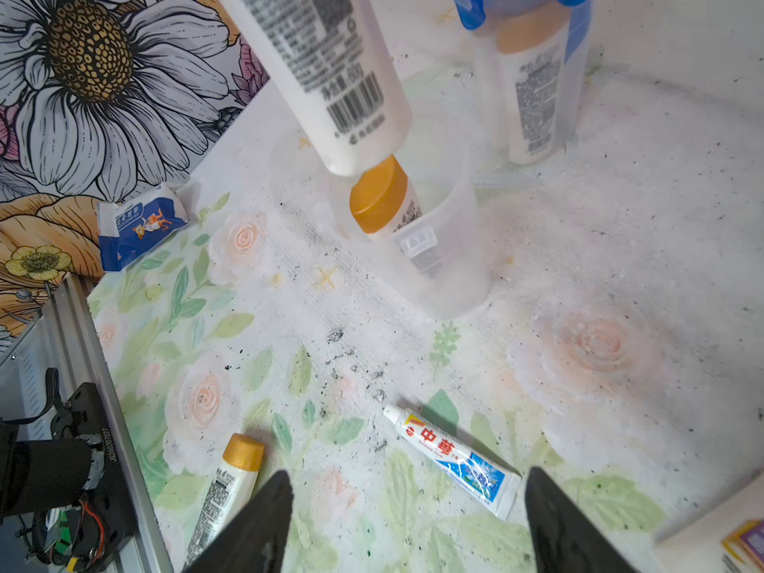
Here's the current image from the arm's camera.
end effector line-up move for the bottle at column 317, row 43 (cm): left by 2.6 / up by 10.8
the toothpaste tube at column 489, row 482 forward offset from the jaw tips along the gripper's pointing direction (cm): 8.0
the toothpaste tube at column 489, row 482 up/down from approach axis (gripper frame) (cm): down by 11.2
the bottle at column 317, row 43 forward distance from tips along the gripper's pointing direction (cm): 5.0
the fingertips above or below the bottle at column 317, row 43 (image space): below
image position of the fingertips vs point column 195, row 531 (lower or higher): higher
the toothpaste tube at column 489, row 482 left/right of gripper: right
